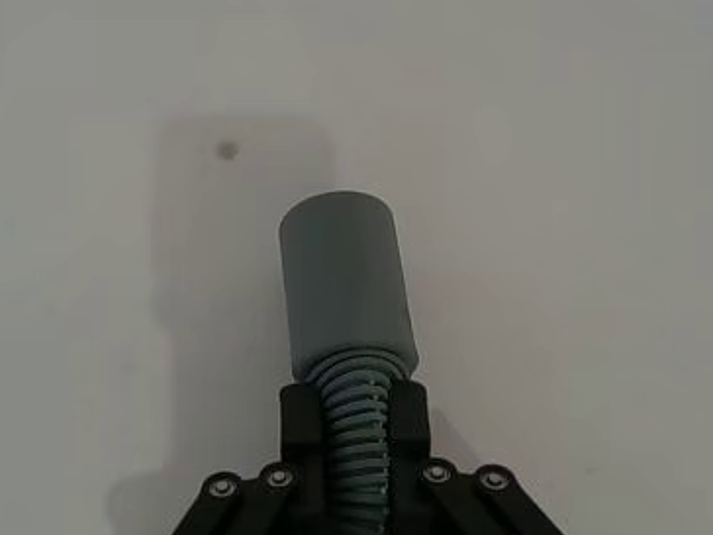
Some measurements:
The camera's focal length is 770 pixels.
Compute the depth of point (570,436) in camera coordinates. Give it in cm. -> Roughly 16.6 cm.
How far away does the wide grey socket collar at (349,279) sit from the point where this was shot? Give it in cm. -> Roughly 16.7 cm.
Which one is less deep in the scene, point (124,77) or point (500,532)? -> Point (500,532).
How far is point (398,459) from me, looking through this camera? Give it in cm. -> Roughly 15.2 cm.
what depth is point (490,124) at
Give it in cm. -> Roughly 19.5 cm.
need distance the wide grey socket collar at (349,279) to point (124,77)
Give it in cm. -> Roughly 8.2 cm.
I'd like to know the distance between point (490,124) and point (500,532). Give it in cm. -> Roughly 10.1 cm.
